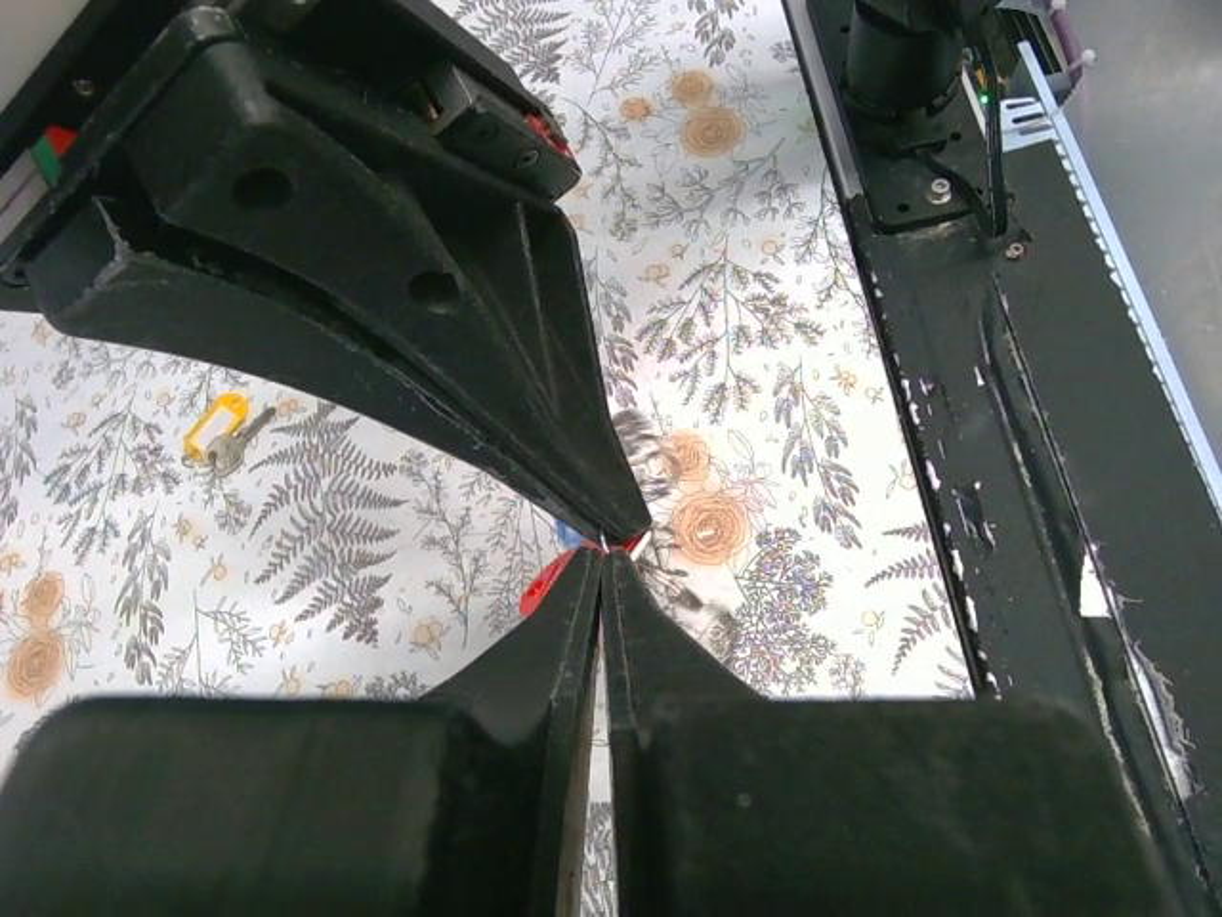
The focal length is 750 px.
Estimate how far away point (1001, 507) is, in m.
0.365
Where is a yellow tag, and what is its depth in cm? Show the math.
Position in the image: (226, 415)
Edge pixels: (186, 454), (244, 396)
Size in pixels = sqrt((244 - 186)**2 + (454 - 396)**2) = 82 px
Physical size ~ 5.1 cm
Depth = focal length * physical size / size in pixels = 750 * 5.1 / 82 = 46.6 cm
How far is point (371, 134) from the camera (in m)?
0.115
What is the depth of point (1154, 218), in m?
0.396
